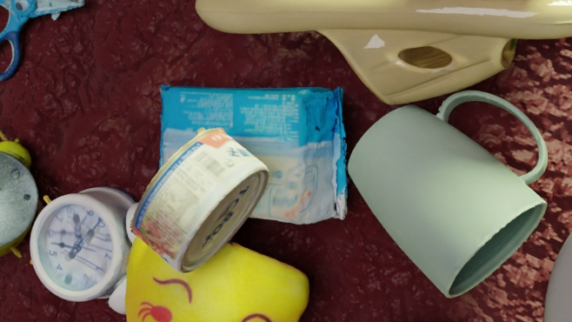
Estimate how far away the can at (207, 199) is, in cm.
49.5
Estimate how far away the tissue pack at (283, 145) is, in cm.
56.0
